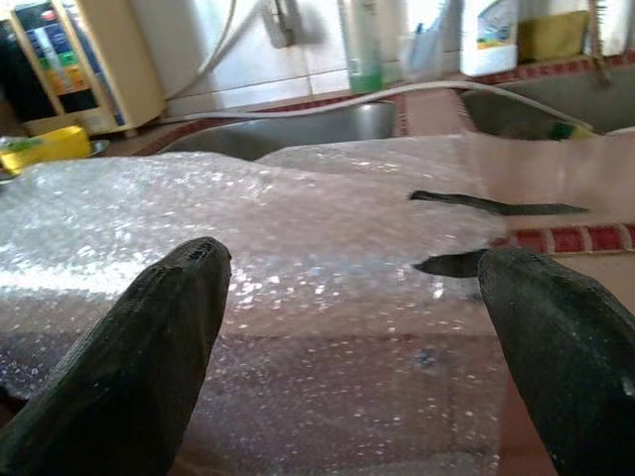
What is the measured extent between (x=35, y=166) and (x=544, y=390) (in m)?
0.571

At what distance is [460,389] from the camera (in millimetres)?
289

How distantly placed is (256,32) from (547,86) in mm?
511

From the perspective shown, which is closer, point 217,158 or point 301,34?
point 217,158

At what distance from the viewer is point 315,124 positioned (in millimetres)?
718

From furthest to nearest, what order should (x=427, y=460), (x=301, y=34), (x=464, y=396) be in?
(x=301, y=34) → (x=427, y=460) → (x=464, y=396)

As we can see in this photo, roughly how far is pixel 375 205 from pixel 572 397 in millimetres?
219

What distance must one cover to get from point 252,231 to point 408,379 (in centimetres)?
15.6

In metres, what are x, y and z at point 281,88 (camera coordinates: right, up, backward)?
(-0.068, 0.286, -0.798)

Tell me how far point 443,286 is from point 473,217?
0.052 metres

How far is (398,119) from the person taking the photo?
1.760 feet

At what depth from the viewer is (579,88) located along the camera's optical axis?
0.616 meters

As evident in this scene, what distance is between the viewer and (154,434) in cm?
6.3

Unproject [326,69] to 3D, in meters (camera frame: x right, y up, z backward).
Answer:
(0.021, 0.310, -0.765)

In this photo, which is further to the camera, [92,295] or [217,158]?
[217,158]

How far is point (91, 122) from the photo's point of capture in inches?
28.39

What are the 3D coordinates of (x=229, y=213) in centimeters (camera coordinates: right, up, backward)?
(-6.5, 1.5, -30.5)

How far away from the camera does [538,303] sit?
0.250 ft

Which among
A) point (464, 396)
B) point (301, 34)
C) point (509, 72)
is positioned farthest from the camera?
point (301, 34)

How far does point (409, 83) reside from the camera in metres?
0.686

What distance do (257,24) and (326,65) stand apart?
0.148 metres

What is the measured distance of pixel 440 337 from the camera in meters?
0.262

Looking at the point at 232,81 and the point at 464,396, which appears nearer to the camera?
the point at 464,396
